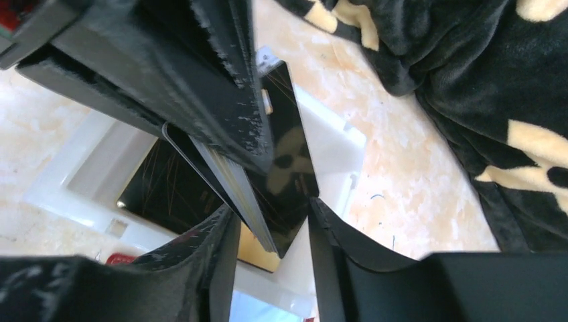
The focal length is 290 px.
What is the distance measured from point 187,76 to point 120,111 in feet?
0.100

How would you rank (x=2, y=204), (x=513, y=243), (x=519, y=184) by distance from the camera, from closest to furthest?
(x=2, y=204) < (x=519, y=184) < (x=513, y=243)

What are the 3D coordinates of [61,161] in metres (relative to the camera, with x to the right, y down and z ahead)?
(-0.091, -0.001, 0.117)

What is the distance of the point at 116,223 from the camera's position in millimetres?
122

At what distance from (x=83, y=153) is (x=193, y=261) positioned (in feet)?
0.278

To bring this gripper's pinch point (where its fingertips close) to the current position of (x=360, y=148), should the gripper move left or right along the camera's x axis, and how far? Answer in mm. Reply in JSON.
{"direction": "right", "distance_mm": 56}

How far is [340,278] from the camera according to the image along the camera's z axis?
70 millimetres

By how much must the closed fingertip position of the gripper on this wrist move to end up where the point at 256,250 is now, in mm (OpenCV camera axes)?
(-17, 46, 71)

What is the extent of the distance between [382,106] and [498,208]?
0.205 metres

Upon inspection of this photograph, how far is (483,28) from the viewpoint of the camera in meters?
0.241

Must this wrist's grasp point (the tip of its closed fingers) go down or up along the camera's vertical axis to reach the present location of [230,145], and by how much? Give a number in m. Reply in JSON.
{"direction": "up", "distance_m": 0.026}

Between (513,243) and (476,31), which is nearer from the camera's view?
(476,31)

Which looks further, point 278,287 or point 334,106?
point 334,106

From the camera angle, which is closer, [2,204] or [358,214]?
[2,204]

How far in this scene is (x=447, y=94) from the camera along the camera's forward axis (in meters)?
0.294

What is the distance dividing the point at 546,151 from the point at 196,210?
0.333 m

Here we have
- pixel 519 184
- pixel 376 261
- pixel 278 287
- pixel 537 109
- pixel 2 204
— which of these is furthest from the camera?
pixel 519 184

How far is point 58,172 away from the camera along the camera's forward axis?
0.116 metres

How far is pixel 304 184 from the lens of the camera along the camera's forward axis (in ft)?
0.482

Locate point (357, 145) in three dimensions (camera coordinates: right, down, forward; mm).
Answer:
(50, -11, 197)

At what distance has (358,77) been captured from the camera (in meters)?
0.320

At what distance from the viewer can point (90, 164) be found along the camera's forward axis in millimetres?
128

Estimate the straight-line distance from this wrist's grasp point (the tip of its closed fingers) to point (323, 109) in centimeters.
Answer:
7.2

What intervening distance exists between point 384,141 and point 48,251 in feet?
0.991

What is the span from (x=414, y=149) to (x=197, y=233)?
310mm

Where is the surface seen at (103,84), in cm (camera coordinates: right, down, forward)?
(-5.1, -2.2, 8.2)

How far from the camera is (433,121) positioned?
37.0 cm
